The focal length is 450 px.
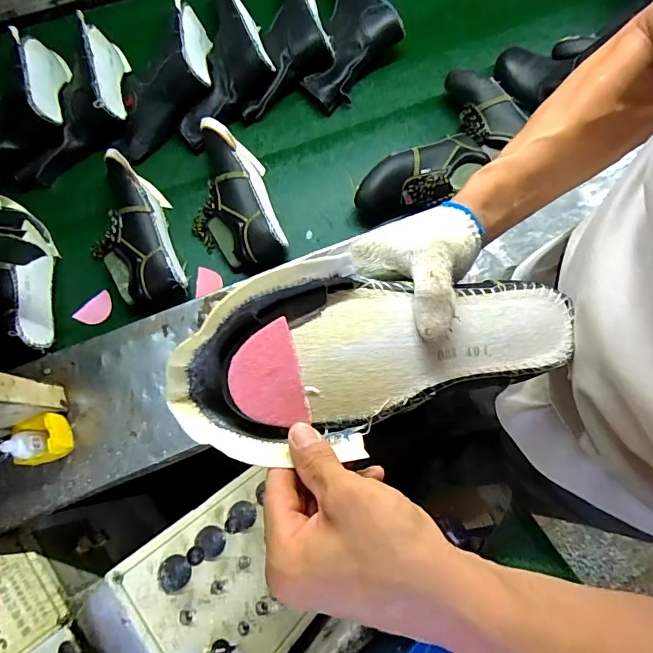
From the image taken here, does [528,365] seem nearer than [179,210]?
Yes

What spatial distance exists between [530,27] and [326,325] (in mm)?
1076

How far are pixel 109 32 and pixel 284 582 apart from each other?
1160 millimetres

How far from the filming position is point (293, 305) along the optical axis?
0.303 m

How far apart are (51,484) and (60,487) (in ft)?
0.042

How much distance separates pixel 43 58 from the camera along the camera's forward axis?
0.893 metres

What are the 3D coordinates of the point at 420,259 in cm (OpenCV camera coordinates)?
(6.6, -4.7, 31.5)

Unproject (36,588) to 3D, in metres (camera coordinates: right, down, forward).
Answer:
(-0.442, 0.397, 0.707)

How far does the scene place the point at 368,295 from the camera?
0.305 meters

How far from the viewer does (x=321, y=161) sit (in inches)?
35.82

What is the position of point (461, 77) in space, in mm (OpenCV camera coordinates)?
(272, -502, 883)

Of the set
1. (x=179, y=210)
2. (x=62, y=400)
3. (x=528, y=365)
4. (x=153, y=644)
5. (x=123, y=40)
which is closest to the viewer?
(x=528, y=365)

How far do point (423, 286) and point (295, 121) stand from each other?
2.511 feet

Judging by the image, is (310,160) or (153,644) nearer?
(153,644)

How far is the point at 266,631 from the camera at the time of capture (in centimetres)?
60.9

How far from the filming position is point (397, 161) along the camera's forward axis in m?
0.814

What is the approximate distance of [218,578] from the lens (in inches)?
24.41

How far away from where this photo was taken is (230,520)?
1.955 ft

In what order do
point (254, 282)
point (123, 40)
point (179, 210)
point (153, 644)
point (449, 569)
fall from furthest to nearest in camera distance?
point (123, 40) → point (179, 210) → point (153, 644) → point (254, 282) → point (449, 569)

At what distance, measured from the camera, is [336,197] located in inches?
34.31

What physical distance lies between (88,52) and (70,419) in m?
0.687

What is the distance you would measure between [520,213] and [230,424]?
290mm

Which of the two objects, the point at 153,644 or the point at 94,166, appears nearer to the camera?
the point at 153,644
